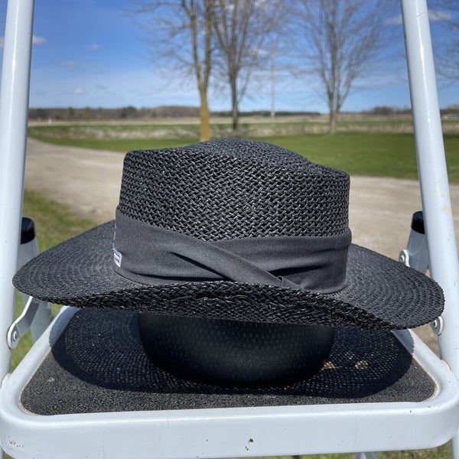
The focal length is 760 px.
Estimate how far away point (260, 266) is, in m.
0.574
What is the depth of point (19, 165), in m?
0.688
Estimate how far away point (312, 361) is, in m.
0.628
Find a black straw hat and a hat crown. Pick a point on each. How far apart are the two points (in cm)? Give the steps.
Black straw hat: at (233, 246), depth ≈ 57.5 cm
Hat crown: at (233, 192), depth ≈ 58.2 cm
Offset in the image plane ≈ 4.1 cm
Depth offset = 58.2 - 57.5 = 0.7 cm
Straight-line distance = sqrt(offset in the image plane^2 + depth offset^2) = sqrt(4.1^2 + 0.7^2) = 4.2 cm
